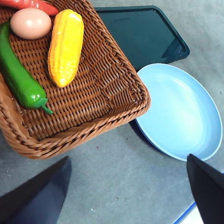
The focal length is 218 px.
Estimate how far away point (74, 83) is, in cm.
34.1
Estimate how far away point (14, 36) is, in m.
0.334
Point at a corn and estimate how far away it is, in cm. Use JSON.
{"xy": [66, 46], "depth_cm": 30.9}
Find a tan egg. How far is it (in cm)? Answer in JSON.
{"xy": [31, 22], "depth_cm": 31.6}
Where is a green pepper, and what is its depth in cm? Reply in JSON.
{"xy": [18, 72], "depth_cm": 27.5}
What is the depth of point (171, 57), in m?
0.502
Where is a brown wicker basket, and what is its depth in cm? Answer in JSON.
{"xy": [112, 96], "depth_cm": 35.2}
